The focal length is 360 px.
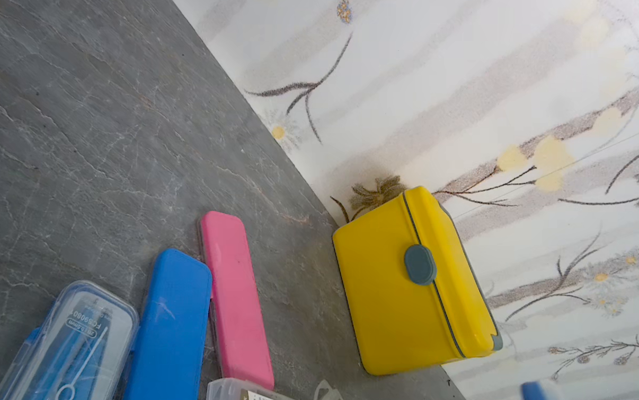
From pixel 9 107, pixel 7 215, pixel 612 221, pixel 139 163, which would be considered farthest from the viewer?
pixel 612 221

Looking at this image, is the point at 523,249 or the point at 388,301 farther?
the point at 523,249

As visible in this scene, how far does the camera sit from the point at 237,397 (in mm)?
235

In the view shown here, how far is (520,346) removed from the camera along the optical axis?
74.4 cm

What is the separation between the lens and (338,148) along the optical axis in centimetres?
56.6

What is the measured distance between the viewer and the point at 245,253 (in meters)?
0.333

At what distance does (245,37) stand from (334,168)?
0.223 meters

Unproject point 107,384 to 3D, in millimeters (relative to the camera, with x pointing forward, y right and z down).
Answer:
(187, -121, 99)

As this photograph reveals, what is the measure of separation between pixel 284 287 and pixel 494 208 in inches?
15.18

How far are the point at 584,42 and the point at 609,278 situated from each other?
38.4 cm

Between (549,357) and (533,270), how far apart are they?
0.229 meters

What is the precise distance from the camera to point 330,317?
0.448 metres

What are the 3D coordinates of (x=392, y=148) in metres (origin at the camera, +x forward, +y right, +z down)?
(0.562, 0.109, -0.071)

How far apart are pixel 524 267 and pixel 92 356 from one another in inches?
26.37

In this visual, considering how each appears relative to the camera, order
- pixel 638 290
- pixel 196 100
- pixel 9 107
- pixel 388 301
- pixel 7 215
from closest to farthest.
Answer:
pixel 7 215, pixel 9 107, pixel 196 100, pixel 388 301, pixel 638 290

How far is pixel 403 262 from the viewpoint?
46.7 cm

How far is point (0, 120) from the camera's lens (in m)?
0.211

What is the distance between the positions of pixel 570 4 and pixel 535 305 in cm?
47.1

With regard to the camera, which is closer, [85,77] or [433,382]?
[85,77]

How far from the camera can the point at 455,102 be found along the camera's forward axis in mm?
525

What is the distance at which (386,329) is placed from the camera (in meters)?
0.453

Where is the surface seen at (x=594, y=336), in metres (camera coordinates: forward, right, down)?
(0.710, 0.513, 0.242)

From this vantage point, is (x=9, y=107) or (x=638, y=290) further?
(x=638, y=290)
